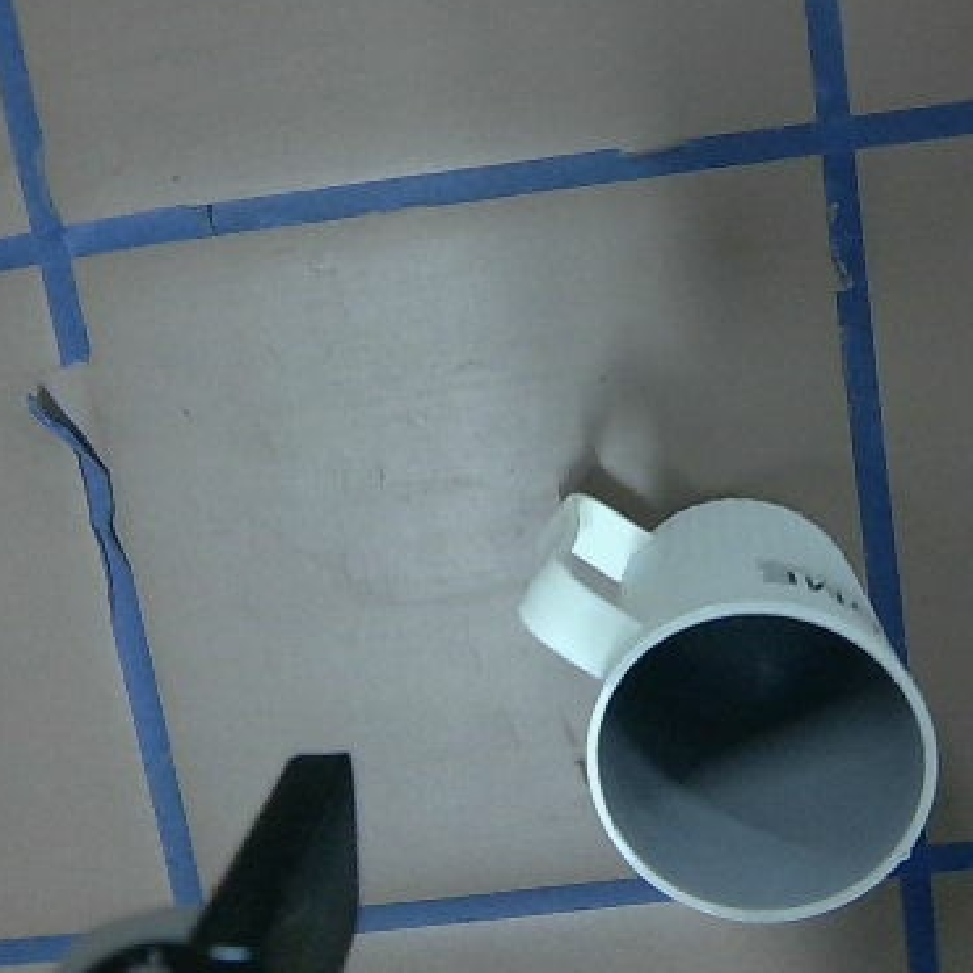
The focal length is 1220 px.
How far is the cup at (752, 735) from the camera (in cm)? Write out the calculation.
Real span: about 11.5 cm
Opposite edges: (668, 520), (821, 911)
Apparent span = sqrt((821 - 668)^2 + (911 - 520)^2) = 420 px
Depth = focal length * real span / apparent span = 1220 * 11.5 / 420 = 33.4 cm
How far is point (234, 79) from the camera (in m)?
0.364
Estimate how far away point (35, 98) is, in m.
0.366
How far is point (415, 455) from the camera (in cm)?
38.3
